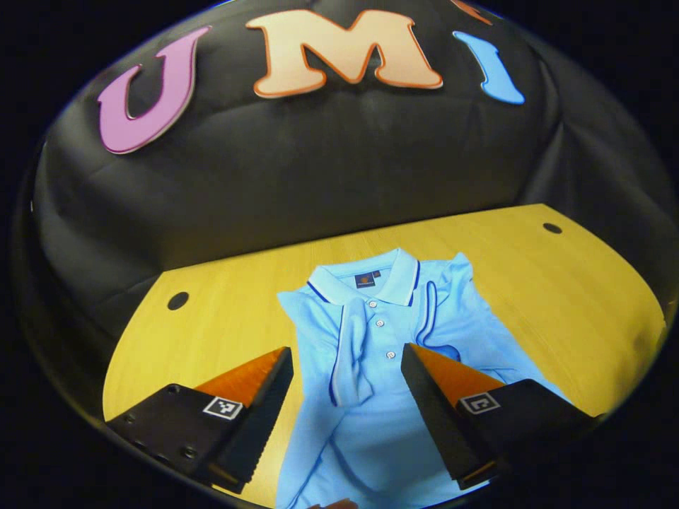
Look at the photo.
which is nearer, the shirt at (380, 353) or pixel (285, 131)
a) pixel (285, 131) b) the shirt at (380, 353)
b)

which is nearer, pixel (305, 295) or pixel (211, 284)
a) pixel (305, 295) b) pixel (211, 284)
a)

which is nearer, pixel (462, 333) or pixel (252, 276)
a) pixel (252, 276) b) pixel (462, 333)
b)

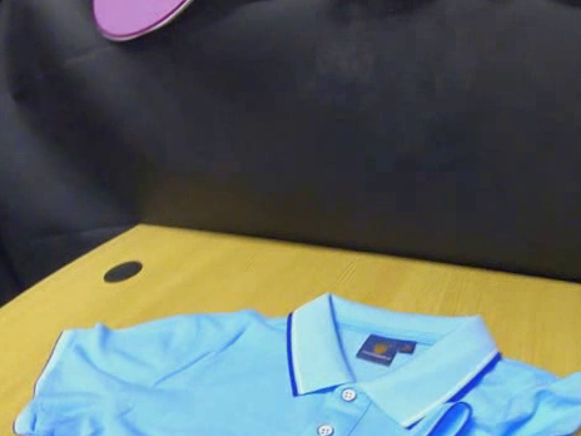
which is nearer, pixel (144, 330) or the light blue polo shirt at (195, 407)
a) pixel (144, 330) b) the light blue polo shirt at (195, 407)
b)

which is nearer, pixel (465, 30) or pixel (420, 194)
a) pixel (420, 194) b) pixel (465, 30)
b)

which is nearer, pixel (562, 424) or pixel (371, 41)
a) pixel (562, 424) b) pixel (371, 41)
a)

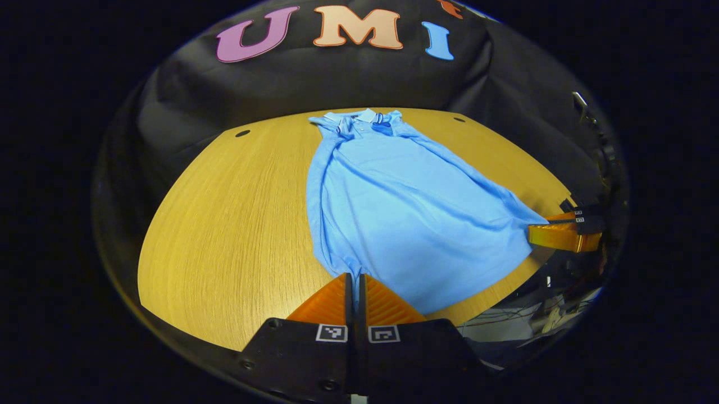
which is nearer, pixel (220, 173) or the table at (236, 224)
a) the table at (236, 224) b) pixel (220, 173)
a)

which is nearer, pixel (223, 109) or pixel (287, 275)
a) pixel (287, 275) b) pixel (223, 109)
a)

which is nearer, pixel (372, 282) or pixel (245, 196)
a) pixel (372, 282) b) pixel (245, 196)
a)

